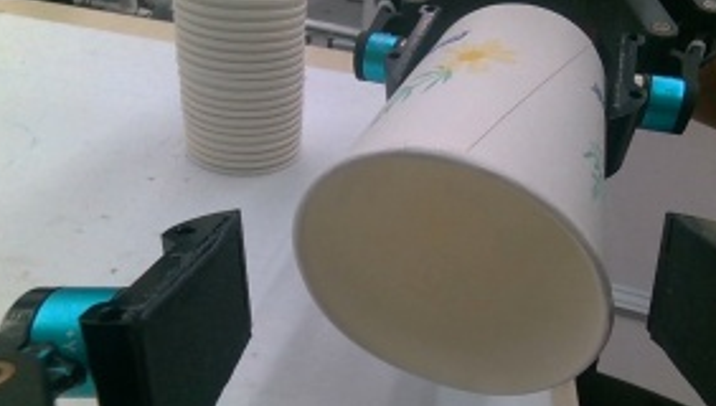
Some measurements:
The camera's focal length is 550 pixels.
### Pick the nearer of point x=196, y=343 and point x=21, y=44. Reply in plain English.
That would be point x=196, y=343.

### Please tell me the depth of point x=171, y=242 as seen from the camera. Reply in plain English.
Close to 94 mm.

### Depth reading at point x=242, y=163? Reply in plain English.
Somewhere near 335 mm.

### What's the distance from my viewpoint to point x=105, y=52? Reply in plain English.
Roughly 494 mm from the viewpoint.

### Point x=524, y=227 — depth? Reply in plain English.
99 mm, roughly.

